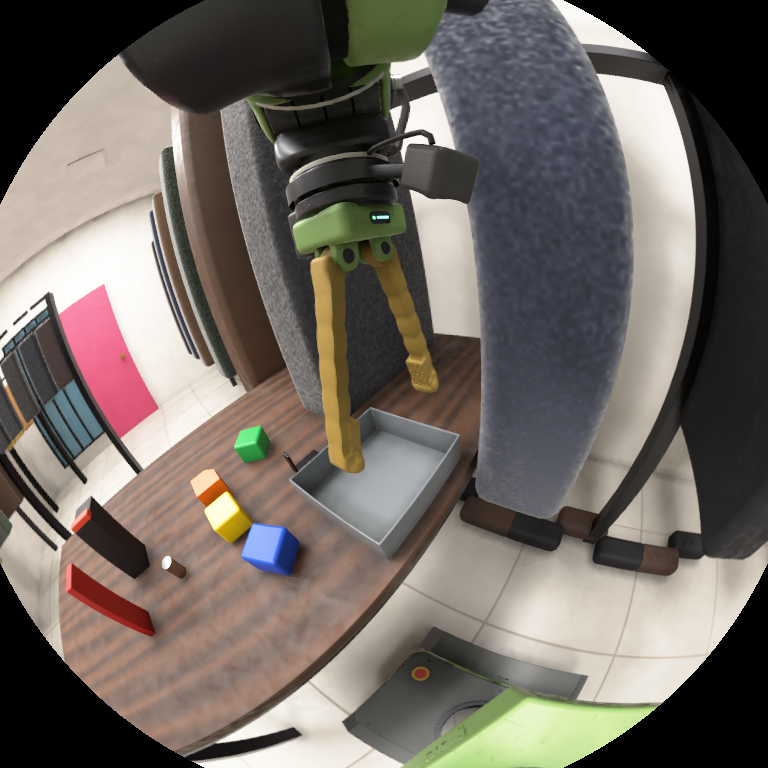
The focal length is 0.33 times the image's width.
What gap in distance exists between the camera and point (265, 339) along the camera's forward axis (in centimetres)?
79.4

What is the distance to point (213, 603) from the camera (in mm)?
212

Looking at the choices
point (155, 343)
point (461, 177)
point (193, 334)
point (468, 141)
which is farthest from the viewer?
point (155, 343)

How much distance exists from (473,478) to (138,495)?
4.238ft

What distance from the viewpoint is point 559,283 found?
0.165 metres

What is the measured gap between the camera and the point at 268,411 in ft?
2.101

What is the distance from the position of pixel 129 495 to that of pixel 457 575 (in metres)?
1.169

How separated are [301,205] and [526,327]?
0.205m

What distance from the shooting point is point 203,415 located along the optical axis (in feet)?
7.788

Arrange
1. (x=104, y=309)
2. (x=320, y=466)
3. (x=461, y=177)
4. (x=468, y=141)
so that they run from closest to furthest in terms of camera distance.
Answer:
1. (x=461, y=177)
2. (x=468, y=141)
3. (x=320, y=466)
4. (x=104, y=309)

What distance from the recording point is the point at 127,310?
7.484 ft

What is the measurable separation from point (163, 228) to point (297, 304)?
60.27 inches

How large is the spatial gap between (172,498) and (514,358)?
2.276 ft

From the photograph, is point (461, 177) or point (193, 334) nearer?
point (461, 177)

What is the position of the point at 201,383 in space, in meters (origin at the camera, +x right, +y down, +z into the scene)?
(-2.851, -0.008, 3.286)

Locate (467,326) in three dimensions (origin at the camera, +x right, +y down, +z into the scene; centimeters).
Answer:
(41.5, -28.6, 120.2)

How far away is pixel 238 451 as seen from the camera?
1.492 feet

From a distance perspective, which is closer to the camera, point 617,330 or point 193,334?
point 617,330

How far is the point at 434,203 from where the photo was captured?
0.941m

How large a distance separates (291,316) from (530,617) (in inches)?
48.06

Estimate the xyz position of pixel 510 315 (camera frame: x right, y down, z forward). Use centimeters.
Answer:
(11.6, -6.3, 20.9)

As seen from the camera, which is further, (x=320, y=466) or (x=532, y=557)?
(x=532, y=557)

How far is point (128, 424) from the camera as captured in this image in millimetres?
2467
